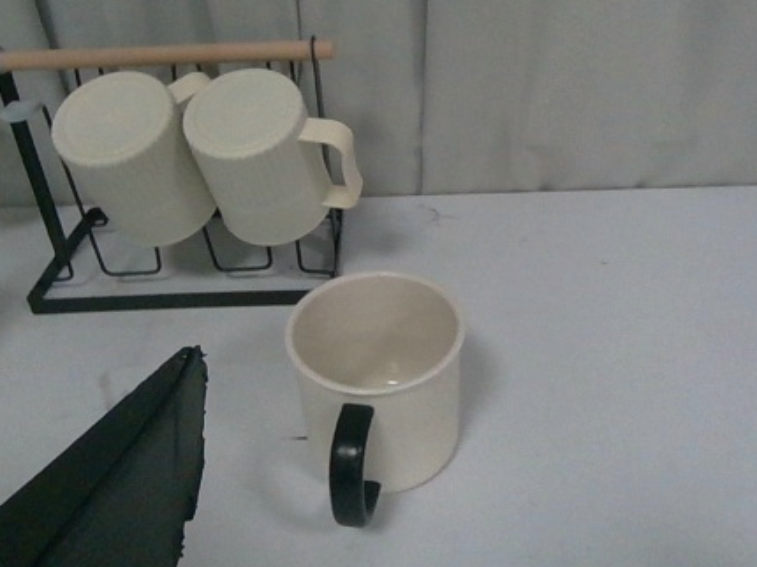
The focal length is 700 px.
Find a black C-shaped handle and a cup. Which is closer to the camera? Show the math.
Black C-shaped handle: pixel (354, 497), depth ≈ 32.0 cm
Cup: pixel (374, 342), depth ≈ 42.7 cm
Compare the depths: 32.0 < 42.7
Closer: black C-shaped handle
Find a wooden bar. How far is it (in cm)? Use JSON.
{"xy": [240, 51], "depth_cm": 48.1}
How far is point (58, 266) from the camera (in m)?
0.54
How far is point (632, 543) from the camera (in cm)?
34.8
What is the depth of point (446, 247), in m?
0.57
